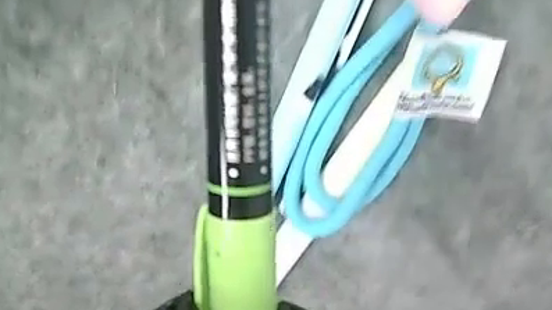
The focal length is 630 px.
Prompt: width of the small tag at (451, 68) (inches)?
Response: Looks like 1.2 in.

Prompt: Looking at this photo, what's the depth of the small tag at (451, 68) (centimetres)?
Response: It's roughly 20.6 cm from the lens.

